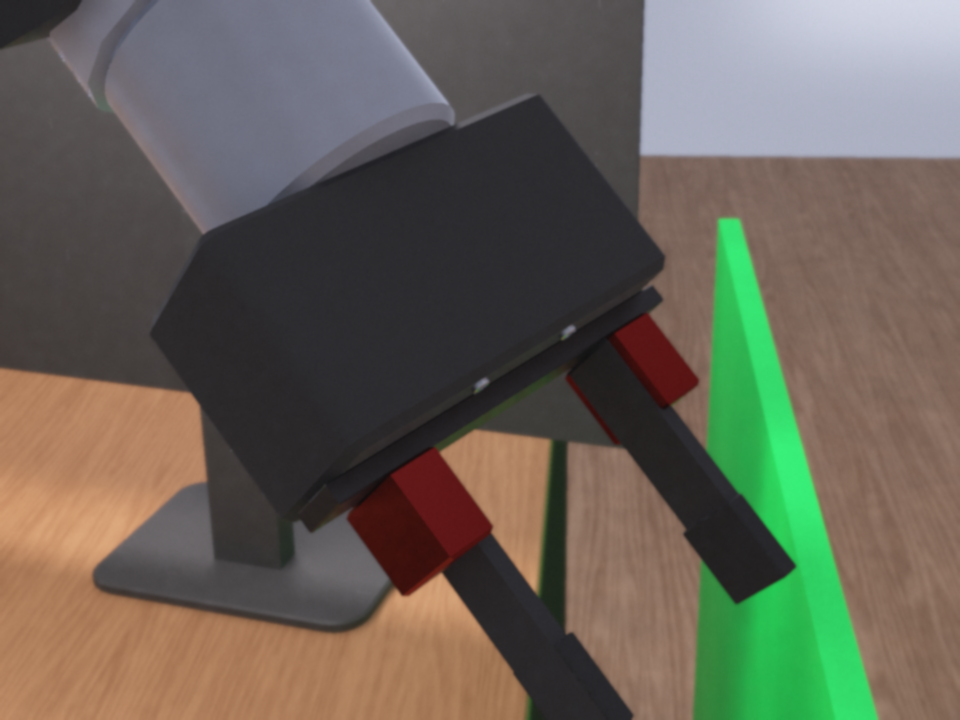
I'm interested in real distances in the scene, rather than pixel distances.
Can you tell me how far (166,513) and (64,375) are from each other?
139mm

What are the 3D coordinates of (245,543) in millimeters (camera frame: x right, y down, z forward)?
(-173, 135, 1065)

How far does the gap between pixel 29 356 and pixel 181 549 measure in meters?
0.187

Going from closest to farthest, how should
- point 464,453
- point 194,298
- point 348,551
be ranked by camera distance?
point 194,298 → point 348,551 → point 464,453

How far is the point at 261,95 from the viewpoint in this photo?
0.354 metres

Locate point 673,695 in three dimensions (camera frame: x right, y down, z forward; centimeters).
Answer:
(28.0, 48.6, 209.2)

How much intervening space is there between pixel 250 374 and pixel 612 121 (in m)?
0.583

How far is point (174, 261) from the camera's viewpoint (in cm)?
102.5

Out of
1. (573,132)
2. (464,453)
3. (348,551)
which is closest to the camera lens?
(573,132)

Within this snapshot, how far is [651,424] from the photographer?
39.4cm

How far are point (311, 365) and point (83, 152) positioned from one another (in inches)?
29.27

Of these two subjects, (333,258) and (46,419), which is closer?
(333,258)

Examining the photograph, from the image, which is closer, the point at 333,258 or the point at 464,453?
the point at 333,258

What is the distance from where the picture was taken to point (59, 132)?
3.330ft

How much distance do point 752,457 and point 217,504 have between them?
399 mm

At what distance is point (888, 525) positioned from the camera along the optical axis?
2.544 metres

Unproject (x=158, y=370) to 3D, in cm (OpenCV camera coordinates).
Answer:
(-23.7, 0.8, 106.5)

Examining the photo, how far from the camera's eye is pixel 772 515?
0.951 metres

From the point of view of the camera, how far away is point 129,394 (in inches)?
54.72

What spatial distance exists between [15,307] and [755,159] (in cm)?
403.6

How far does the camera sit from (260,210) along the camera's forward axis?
34.3 cm

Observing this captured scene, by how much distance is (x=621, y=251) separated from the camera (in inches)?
15.38
